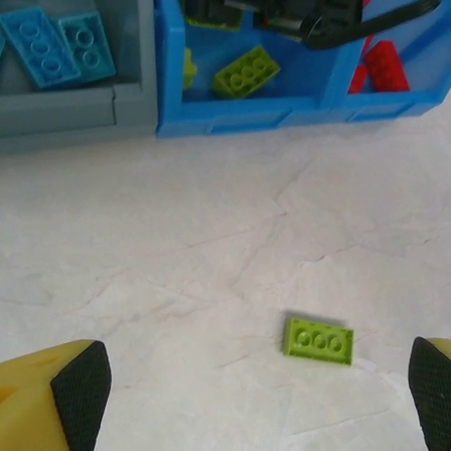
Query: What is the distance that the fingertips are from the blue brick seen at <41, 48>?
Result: ~307 mm
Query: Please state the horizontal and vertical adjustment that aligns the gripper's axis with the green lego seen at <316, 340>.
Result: 52 mm to the right, 178 mm down
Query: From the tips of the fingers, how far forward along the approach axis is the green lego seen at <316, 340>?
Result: ~189 mm
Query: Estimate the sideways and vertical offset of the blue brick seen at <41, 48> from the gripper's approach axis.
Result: 163 mm to the left, 52 mm up
